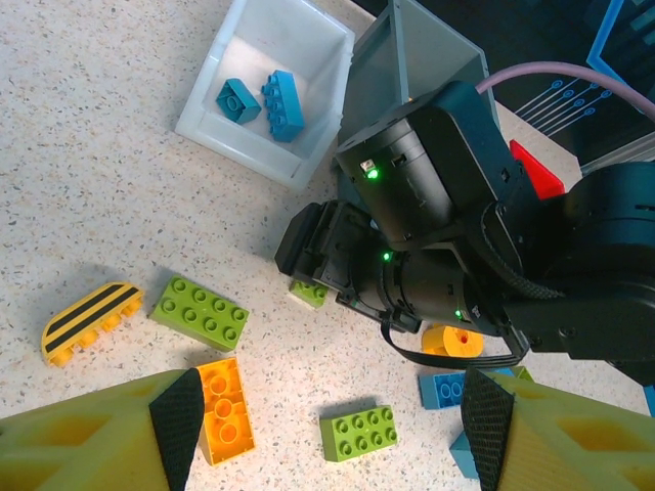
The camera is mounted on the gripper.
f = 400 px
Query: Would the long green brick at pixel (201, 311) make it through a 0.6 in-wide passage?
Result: No.
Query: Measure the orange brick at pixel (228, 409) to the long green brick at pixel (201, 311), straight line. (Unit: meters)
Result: Roughly 0.071 m in a straight line.
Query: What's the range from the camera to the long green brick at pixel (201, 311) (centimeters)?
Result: About 28.6 cm from the camera.
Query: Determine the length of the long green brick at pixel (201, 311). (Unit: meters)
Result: Best guess, 0.062 m.
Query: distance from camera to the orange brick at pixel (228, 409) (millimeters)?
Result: Roughly 272 mm.
